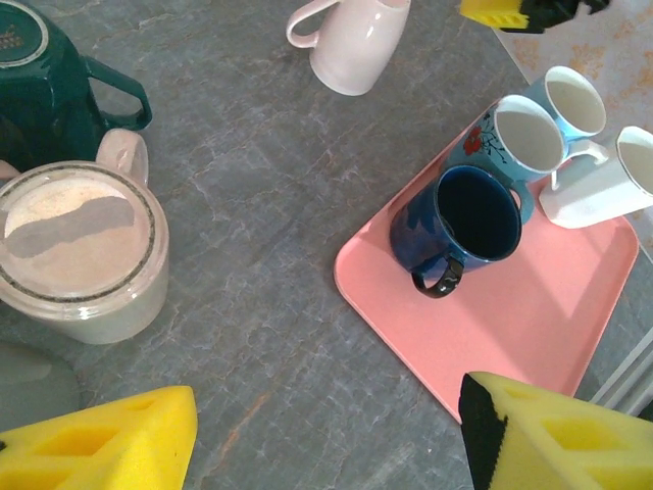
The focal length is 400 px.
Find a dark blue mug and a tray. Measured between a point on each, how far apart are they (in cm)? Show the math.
Dark blue mug: pixel (461, 225), depth ≈ 40.5 cm
Tray: pixel (532, 326), depth ≈ 42.5 cm
Offset in the image plane ≈ 13.5 cm
Depth offset = 42.5 − 40.5 = 2.0 cm
Distance = √(offset in the image plane² + depth offset²) = √(13.5² + 2.0²) = 13.6 cm
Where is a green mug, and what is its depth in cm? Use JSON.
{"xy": [53, 121], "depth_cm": 24.7}
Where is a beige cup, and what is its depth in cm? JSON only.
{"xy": [85, 237], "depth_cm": 19.6}
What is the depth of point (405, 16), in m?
0.37
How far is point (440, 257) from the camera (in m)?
0.33
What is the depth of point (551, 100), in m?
0.39
